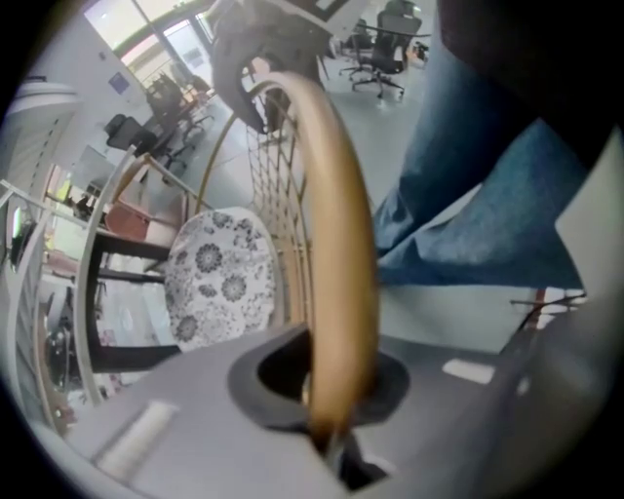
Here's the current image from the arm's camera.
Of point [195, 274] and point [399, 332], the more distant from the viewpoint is point [399, 332].
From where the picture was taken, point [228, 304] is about 324 mm away.
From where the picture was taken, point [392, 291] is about 717 mm away.
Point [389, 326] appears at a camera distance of 677 mm.
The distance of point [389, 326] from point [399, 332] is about 68 mm.
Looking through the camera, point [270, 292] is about 290 mm away.
